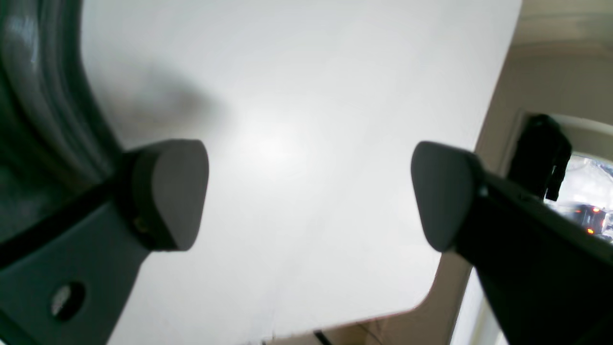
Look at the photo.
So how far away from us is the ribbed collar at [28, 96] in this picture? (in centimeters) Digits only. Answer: 12.2
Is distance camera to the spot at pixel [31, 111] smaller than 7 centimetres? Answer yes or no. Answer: no
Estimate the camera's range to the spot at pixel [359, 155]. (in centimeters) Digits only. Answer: 26.6
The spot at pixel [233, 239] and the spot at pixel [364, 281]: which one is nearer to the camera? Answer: spot at pixel [233, 239]
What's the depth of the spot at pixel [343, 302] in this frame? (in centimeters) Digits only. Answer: 30.2
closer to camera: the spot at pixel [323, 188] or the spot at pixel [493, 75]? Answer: spot at pixel [323, 188]
